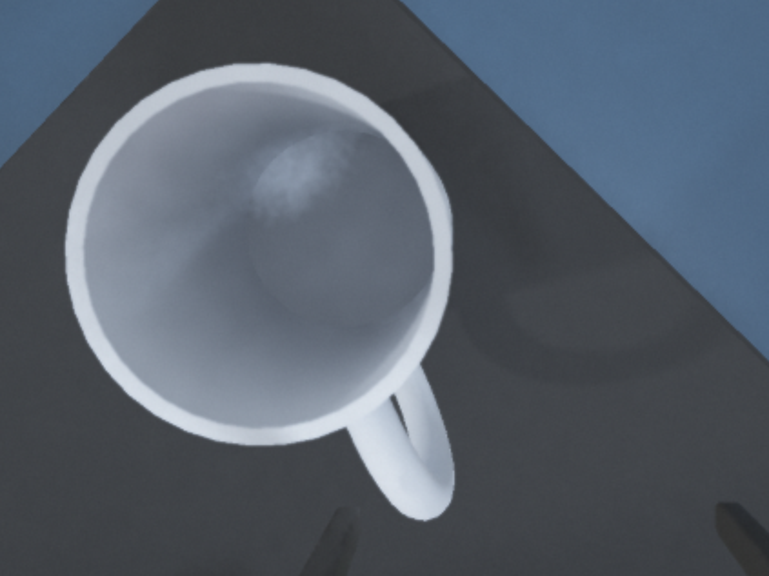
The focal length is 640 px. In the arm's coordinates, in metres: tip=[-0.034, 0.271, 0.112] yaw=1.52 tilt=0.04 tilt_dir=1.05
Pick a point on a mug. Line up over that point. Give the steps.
Mug: at (271, 269)
Going straight down, the gripper lands at: (501, 380)
Offset right in the picture ≈ -0.071 m
Offset up in the picture ≈ 0.038 m
Picture right, in the arm's axes = (cos(yaw), sin(yaw)) = (cos(1.52), sin(1.52)) = (0.051, 0.999)
Picture up, in the arm's axes = (-sin(yaw), cos(yaw)) = (-0.999, 0.051)
Move = offset right × picture right + offset up × picture up = -0.071 × (0.051, 0.999) + 0.038 × (-0.999, 0.051) = (-0.042, -0.069) m
Goal = tip + move = (-0.034, 0.271) + (-0.042, -0.069) = (-0.076, 0.202) m
Length of the move = √((-0.042)² + (-0.069)²) = 0.081 m
Already lined up (within 0.02 m)? 0.081 ≥ 0.02, so no
